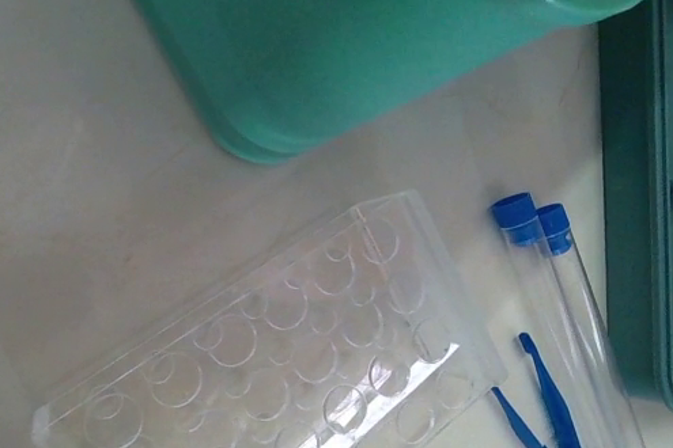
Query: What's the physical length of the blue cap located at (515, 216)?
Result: Roughly 2 cm
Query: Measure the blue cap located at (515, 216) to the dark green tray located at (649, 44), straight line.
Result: Roughly 10 cm
